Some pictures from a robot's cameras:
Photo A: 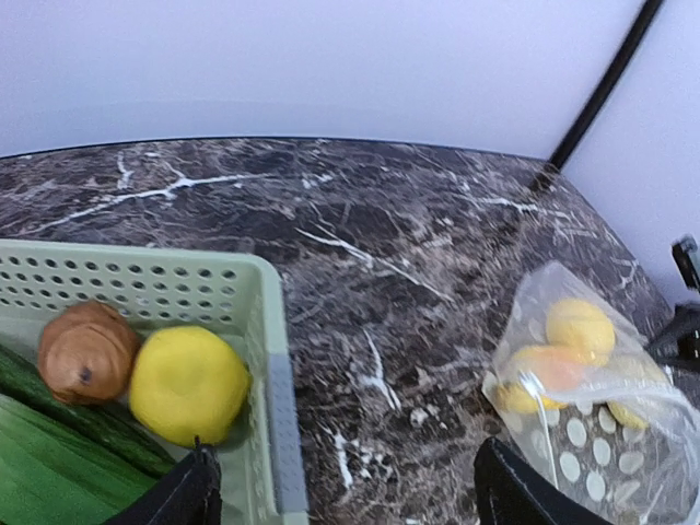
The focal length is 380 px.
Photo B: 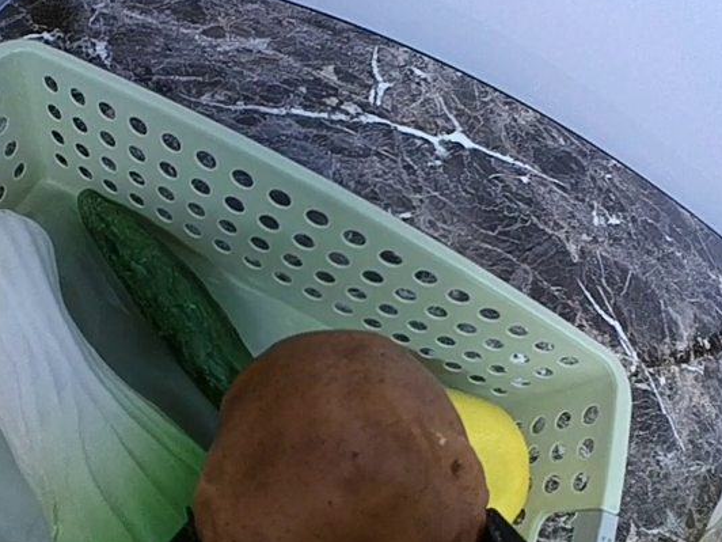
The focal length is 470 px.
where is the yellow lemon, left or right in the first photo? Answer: Left
